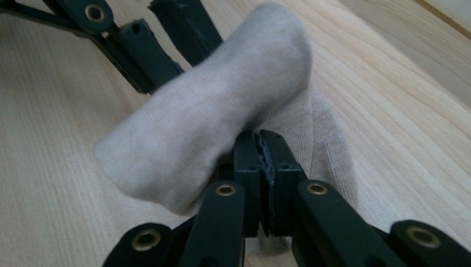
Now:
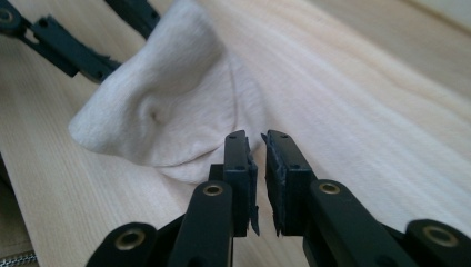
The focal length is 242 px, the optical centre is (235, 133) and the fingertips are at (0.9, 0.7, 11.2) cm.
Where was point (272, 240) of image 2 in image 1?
out of view
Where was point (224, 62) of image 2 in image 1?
[308, 99]
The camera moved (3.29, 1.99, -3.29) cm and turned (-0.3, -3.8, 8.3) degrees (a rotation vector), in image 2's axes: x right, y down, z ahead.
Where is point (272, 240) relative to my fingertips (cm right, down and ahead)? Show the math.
Match in image 1: out of view, so can't triangulate
Estimated depth ~ 12.3 cm
Right of the camera = (x - centre x) * depth / focal length = (272 - 235) * 12.3 / 242 = 1.9 cm
Down from the camera = (y - centre y) * depth / focal length = (240 - 133) * 12.3 / 242 = 5.4 cm
Offset = (right, down, depth) - fingertips = (1.9, 5.4, 12.3) - (0.9, 0.7, 11.2) = (1.0, 4.7, 1.1) cm
Is that point where the fingertips would close? no
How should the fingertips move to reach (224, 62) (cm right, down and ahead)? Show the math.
Match in image 1: (308, 99)
Lens distortion: small
With the camera's turn undone = (308, 99) rotated by (0.3, 3.8, -8.3) degrees = (320, 85)
Shift in x = 320 - 224 = 96 px
Pixels from centre = 320 - 235 = 85 px
Depth = (focal length * move right - pixels from centre * move ahead) / shift = (242 * 3.29 - 85 * (-3.29)) / 96 = (796.18 - (-279.65)) / 96 = 1075.83 / 96 = 11.2 cm
Right of the camera = (x - centre x) * depth / focal length = (224 - 235) * 11.2 / 242 = -0.5 cm
Down from the camera = (y - centre y) * depth / focal length = (62 - 133) * 11.2 / 242 = -3.3 cm
Offset = (right, down, depth) - fingertips = (-0.5, -3.3, 11.2) - (0.9, 0.7, 11.2) = (-1.4, -4.0, 0.0) cm
Is that point where the fingertips would close? no
